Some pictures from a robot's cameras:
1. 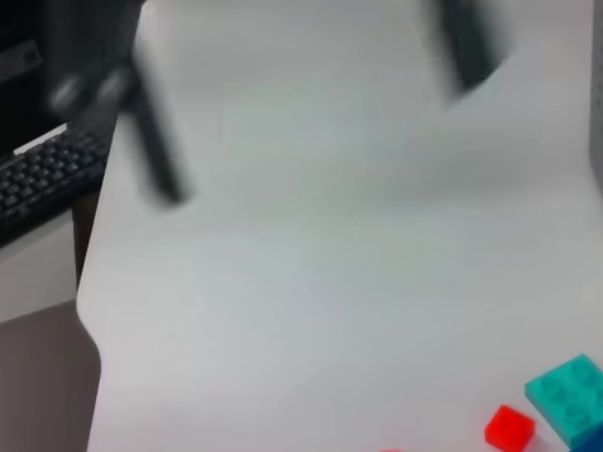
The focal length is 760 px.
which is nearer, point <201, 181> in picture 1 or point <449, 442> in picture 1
Point <449, 442> in picture 1 is closest.
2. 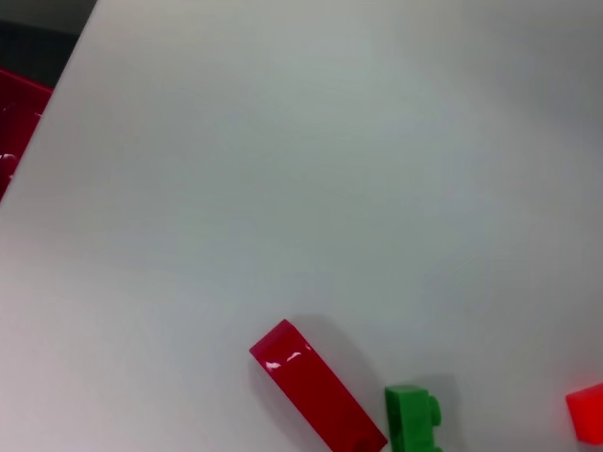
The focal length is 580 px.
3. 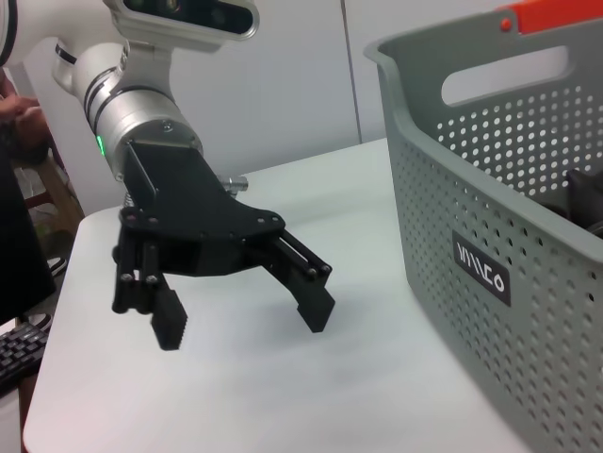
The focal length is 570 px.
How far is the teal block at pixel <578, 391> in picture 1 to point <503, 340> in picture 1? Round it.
5 cm or so.
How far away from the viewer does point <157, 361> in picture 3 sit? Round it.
45 cm.
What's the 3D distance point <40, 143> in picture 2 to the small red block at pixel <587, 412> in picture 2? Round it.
Approximately 19 cm.
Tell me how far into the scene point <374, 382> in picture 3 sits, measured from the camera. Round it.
I'd say 38 cm.
